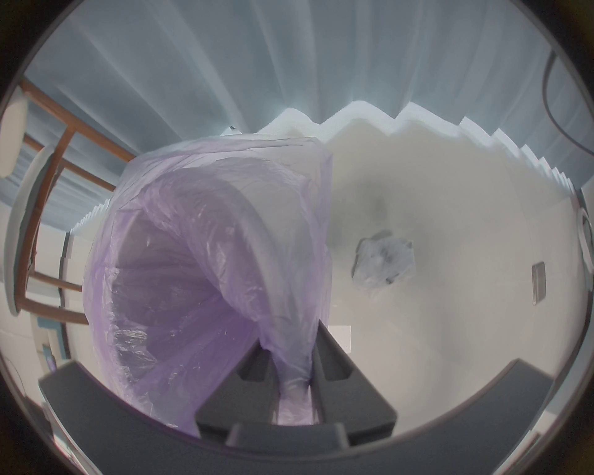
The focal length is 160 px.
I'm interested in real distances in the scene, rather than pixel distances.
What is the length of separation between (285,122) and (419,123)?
0.413 m

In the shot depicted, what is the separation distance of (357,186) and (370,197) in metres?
0.039

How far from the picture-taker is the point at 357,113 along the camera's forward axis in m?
0.399

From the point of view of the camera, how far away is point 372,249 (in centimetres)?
26.2

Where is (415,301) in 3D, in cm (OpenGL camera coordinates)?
(22.6, -12.0, -25.1)

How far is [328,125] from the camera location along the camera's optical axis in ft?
1.331

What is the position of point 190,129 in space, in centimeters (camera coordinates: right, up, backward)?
(-30.4, 30.7, -35.3)

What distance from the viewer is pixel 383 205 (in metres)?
0.314

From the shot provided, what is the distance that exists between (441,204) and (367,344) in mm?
337

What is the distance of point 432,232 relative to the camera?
0.275 meters

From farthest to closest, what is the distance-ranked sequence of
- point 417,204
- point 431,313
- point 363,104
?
1. point 363,104
2. point 417,204
3. point 431,313

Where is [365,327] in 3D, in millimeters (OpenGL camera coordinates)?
(127, -167, -260)

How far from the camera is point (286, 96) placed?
35.8 centimetres

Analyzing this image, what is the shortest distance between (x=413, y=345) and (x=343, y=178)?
379 mm

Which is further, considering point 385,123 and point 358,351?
point 385,123

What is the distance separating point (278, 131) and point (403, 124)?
37.8cm

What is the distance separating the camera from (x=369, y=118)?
1.273ft

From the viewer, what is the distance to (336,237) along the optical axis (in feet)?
1.043

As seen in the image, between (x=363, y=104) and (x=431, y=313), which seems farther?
(x=363, y=104)

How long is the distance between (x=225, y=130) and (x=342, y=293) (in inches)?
22.26

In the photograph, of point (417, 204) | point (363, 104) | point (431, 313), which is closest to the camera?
point (431, 313)

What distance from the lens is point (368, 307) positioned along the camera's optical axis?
0.883 ft

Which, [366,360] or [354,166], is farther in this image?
[354,166]
